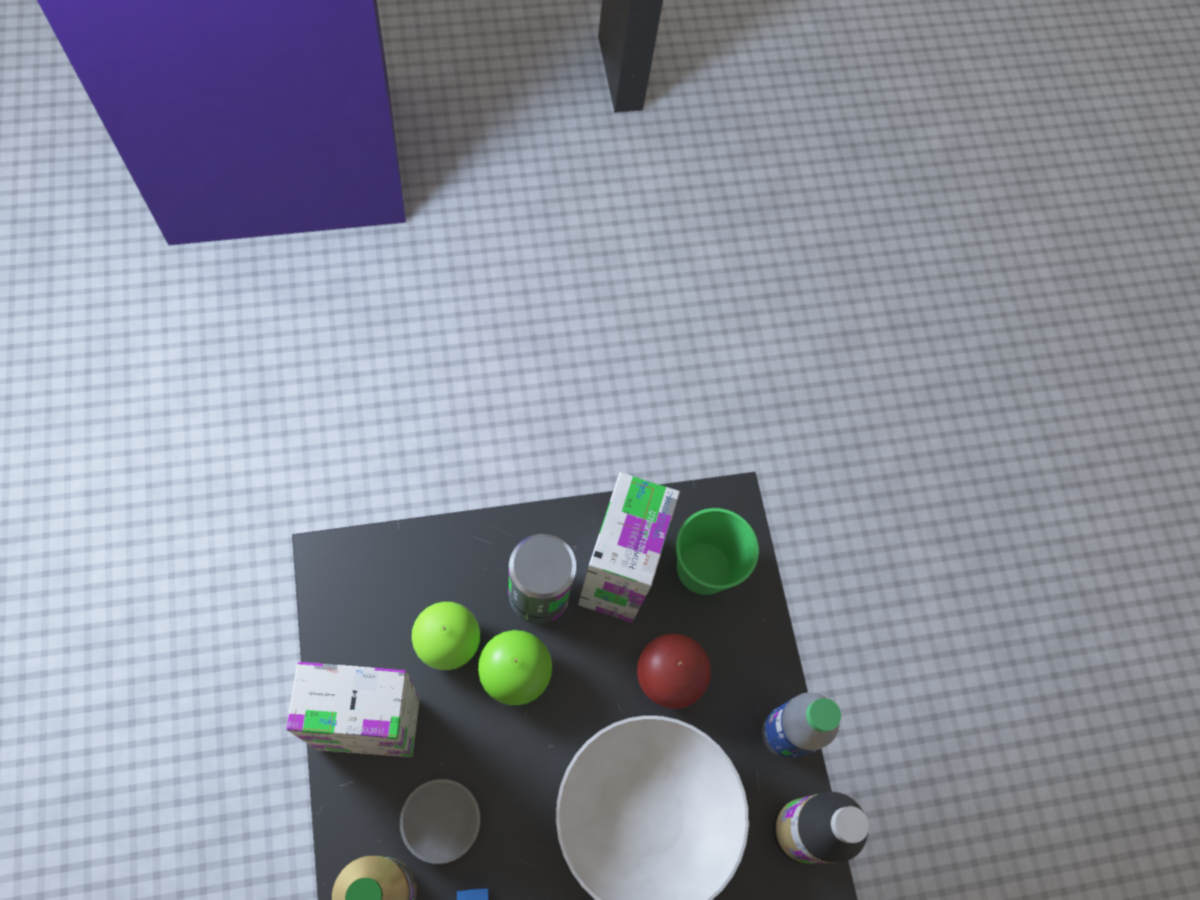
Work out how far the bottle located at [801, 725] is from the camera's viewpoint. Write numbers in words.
One hundred centimetres
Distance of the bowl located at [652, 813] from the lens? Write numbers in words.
One hundred seven centimetres
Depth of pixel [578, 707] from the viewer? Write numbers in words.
One hundred eleven centimetres
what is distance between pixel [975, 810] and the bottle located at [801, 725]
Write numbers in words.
Ninety-nine centimetres
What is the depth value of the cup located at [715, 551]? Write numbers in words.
One hundred eighteen centimetres
